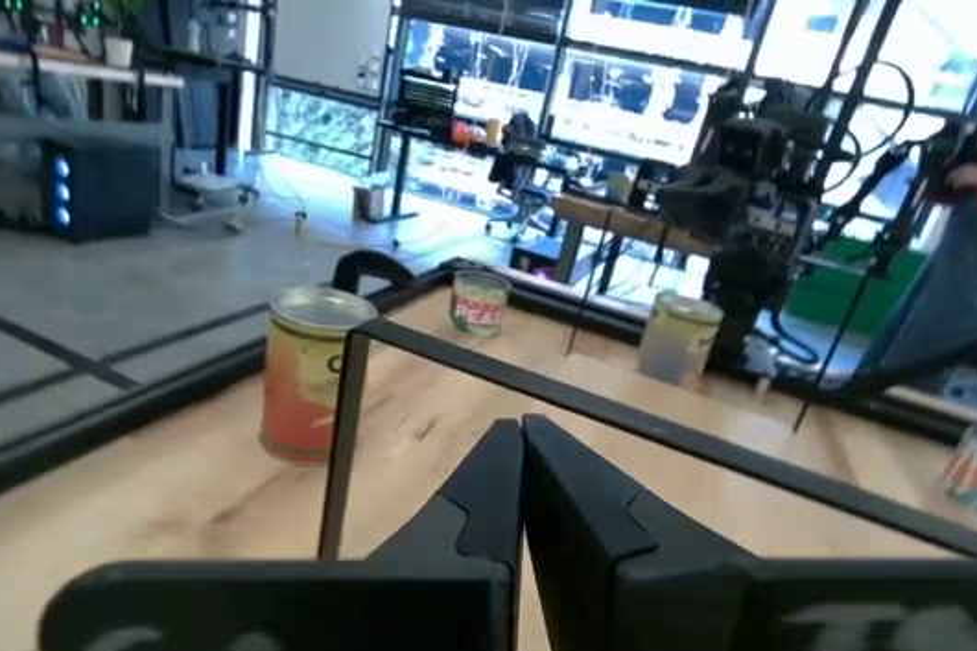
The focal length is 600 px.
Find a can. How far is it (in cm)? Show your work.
Location: (316, 314)
Edge pixels: (274, 457), (331, 289)
Size in the image = √((331 − 274)² + (457 − 289)²) = 177 px
Real size ≈ 11.8 cm
Distance = focal length × real size / size in the image = 600 × 11.8 / 177 = 40.0 cm
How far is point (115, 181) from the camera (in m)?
3.116
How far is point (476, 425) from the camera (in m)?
0.485
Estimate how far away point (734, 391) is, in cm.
67.1
